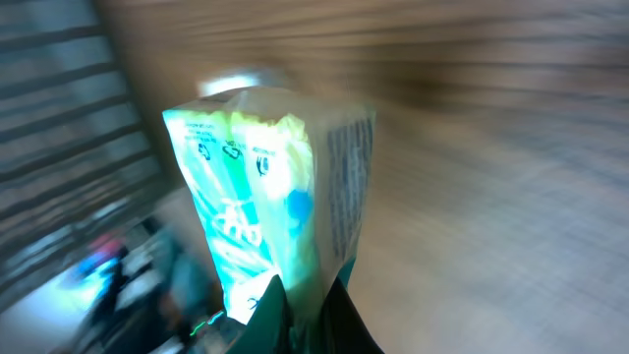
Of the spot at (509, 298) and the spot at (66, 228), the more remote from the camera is the spot at (66, 228).
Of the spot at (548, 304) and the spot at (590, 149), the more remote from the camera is the spot at (548, 304).
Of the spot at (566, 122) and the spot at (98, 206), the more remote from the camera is the spot at (98, 206).
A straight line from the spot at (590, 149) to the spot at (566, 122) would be 1 centimeter long.
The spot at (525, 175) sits 11 centimeters from the camera.
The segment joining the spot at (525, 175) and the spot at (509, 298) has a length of 6 centimeters.
